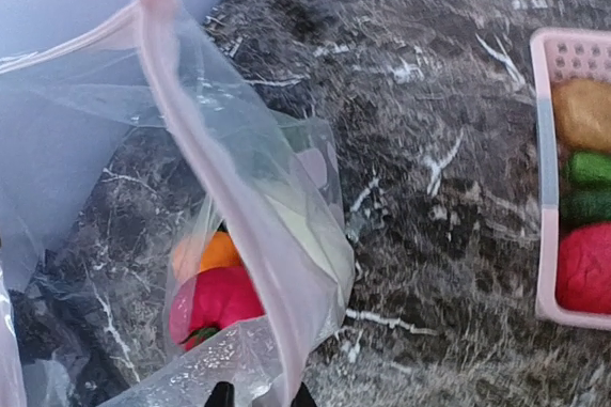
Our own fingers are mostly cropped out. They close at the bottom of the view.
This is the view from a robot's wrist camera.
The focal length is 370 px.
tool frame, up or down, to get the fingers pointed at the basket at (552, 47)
up
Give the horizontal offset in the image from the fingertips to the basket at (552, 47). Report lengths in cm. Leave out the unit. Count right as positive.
+22.2
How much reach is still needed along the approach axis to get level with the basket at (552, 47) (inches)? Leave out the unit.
6.7
